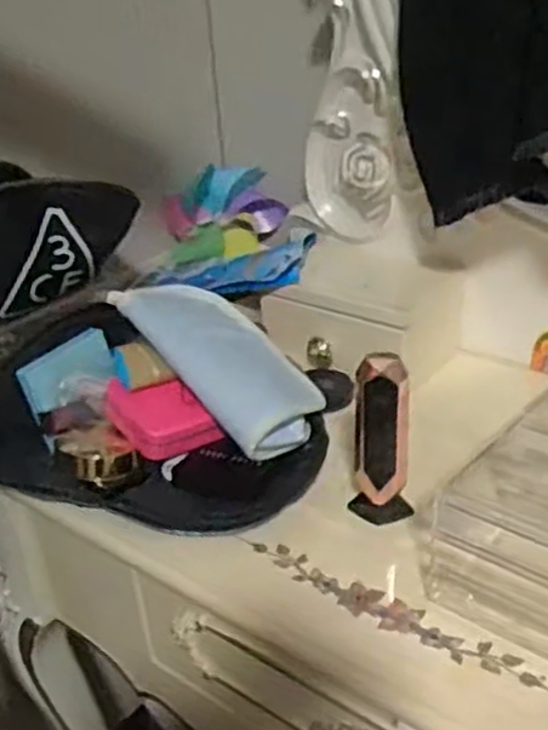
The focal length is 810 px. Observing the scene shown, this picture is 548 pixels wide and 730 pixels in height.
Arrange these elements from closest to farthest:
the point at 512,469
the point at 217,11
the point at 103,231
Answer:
1. the point at 512,469
2. the point at 103,231
3. the point at 217,11

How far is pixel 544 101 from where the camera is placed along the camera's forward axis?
662 millimetres

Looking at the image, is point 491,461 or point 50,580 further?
point 50,580

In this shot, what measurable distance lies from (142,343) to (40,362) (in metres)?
0.09

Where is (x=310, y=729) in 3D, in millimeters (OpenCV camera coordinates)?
(30, 300, 642)

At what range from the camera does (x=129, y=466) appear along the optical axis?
0.69 metres

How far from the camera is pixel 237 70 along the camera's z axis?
104.9 cm

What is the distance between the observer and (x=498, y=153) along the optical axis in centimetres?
70.4

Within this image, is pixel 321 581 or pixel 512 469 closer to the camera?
pixel 321 581

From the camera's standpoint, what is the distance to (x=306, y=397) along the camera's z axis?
2.271 feet

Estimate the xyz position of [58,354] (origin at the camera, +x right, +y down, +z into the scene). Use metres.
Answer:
(-0.193, -0.009, 0.724)

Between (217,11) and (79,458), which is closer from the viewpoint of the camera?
(79,458)

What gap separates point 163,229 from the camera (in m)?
1.01

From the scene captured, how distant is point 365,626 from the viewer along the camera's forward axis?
56.2 centimetres

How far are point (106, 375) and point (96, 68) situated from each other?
0.41m

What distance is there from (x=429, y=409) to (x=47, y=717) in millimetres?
611

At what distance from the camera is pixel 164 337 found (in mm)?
717

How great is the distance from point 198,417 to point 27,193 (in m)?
0.30

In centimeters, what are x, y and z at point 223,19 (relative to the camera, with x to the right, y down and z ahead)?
(-6.1, -41.0, 101.6)

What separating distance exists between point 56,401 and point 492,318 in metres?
0.46

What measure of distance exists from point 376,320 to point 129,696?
0.72 m

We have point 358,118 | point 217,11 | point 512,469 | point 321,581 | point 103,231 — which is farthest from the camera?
point 217,11

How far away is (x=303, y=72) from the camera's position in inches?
44.26
